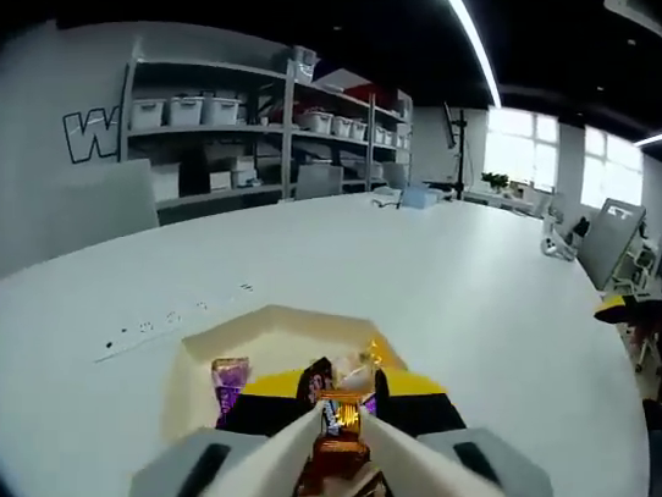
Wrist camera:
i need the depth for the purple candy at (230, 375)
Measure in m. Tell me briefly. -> The camera is 0.180 metres from the purple candy at (230, 375).
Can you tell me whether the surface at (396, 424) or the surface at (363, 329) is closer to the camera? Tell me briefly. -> The surface at (396, 424) is closest.
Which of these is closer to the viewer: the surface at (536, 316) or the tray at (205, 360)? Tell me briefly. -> The tray at (205, 360) is closer to the camera.
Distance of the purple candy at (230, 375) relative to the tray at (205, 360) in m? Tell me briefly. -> Around 0.047 metres.
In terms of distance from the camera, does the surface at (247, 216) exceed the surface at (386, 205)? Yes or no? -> No.
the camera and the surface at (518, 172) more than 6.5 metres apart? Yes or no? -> No.
